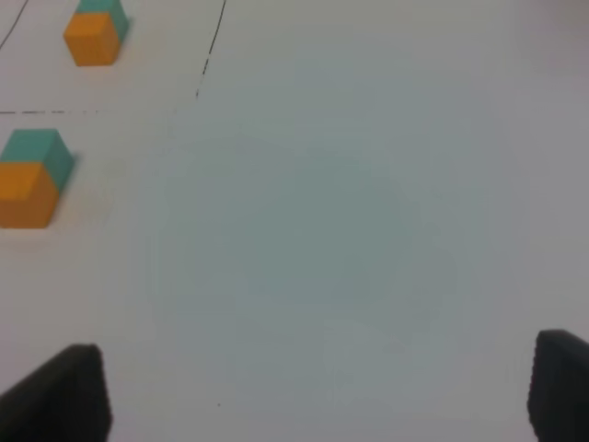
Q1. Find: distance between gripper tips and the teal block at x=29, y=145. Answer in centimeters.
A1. 44.0cm from the fingertips.

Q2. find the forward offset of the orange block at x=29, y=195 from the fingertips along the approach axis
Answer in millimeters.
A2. Roughly 331mm ahead of the tips.

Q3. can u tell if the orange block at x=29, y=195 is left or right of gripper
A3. From what I can see, left.

